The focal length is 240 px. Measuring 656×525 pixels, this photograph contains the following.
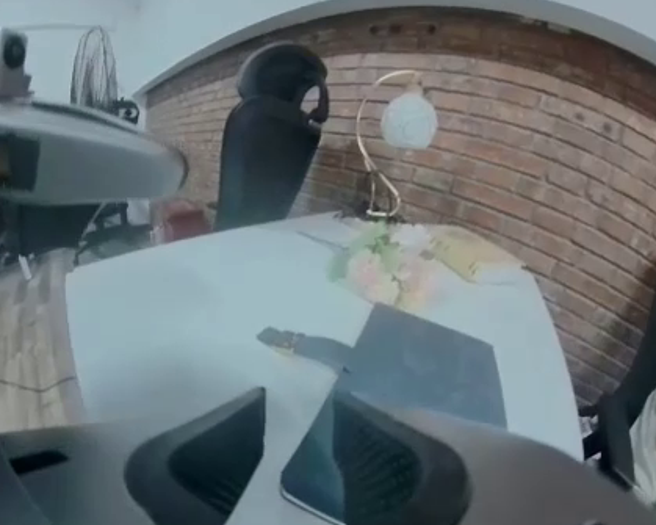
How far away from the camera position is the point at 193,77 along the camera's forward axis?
1196mm

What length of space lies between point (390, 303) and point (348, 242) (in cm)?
23.3

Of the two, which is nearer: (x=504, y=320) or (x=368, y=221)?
(x=504, y=320)

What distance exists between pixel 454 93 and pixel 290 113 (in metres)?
0.489

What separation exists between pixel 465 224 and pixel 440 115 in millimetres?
332

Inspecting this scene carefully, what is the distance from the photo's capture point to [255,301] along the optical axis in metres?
0.266

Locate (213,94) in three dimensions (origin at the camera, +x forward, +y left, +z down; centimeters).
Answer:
(112.4, 64.1, -99.2)

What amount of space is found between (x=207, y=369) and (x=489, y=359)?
299 mm

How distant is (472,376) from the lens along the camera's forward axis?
21.0 centimetres

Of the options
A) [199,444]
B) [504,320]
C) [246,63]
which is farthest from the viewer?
[246,63]

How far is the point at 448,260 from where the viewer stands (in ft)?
1.529

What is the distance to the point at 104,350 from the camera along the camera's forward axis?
0.504 ft

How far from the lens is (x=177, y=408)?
0.136 m

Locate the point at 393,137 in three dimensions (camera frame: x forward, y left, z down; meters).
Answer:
(0.519, -0.158, -0.294)

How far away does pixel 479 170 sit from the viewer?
0.601 metres

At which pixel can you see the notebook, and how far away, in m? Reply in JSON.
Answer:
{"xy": [428, 367], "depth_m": 0.215}

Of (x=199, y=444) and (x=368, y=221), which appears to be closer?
(x=199, y=444)

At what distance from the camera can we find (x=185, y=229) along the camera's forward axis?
1.359 metres
